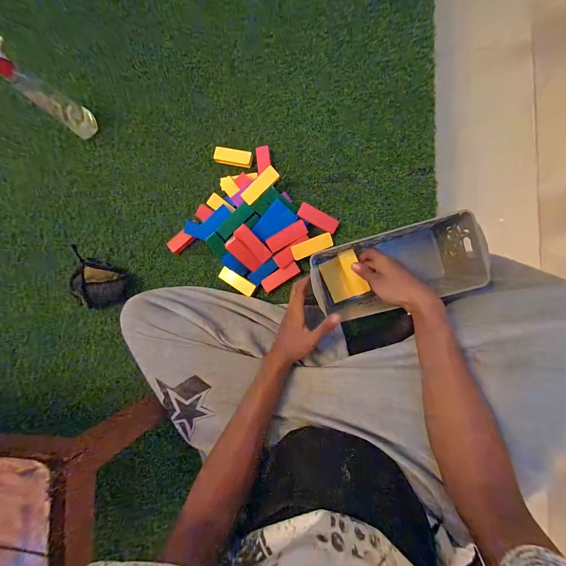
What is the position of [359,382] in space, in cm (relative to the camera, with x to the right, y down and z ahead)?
(12.7, 16.5, 42.3)

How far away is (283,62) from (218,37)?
182 millimetres

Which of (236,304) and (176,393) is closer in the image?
(176,393)

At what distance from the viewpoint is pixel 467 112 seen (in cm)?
89.9

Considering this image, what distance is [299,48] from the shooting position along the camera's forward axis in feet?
1.903

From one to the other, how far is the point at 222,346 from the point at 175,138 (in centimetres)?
52.1

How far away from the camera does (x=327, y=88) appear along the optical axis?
56.8 centimetres

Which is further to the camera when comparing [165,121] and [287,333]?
[165,121]

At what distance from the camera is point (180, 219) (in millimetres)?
612

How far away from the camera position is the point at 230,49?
1.998ft

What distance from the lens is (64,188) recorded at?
2.119 feet

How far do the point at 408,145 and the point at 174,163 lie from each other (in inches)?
21.05

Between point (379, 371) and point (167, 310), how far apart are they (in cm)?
37.5

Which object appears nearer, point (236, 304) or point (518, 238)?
point (236, 304)

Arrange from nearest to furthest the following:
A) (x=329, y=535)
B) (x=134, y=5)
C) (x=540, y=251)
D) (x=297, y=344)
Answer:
(x=329, y=535) < (x=297, y=344) < (x=134, y=5) < (x=540, y=251)

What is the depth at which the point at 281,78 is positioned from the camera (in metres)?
0.585

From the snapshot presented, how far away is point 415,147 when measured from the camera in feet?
1.726

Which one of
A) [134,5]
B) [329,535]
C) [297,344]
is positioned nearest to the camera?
[329,535]

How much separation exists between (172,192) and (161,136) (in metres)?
0.149

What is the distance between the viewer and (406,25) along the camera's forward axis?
54.4 cm

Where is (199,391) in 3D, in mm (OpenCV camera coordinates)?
(-141, 183, 427)

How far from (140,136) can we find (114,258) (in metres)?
0.318

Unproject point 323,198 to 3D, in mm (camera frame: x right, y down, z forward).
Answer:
(90, -186, 560)
